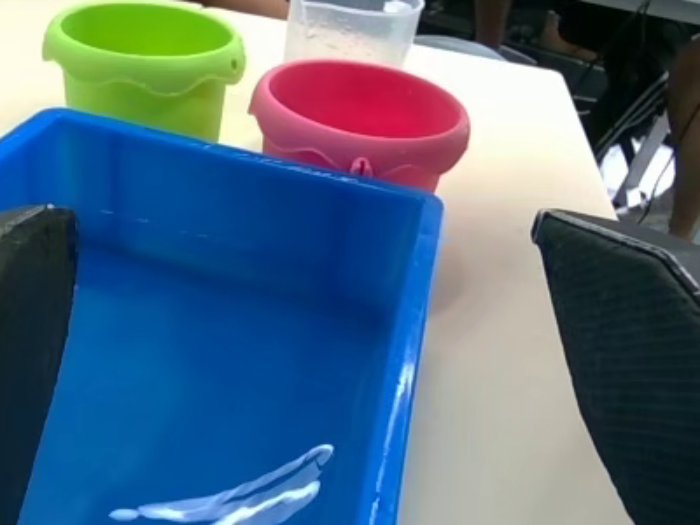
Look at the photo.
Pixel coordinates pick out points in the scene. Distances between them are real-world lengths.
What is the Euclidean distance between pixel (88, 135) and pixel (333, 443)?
17.8 centimetres
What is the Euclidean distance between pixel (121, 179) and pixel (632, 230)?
27.2 centimetres
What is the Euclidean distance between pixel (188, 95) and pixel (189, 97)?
0.2 centimetres
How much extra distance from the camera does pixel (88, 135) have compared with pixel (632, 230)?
22.1 centimetres
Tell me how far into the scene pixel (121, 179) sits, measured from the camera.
31.7 centimetres
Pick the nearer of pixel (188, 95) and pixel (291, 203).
pixel (291, 203)
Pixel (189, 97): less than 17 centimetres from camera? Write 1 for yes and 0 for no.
0
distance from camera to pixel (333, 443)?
26.0 centimetres
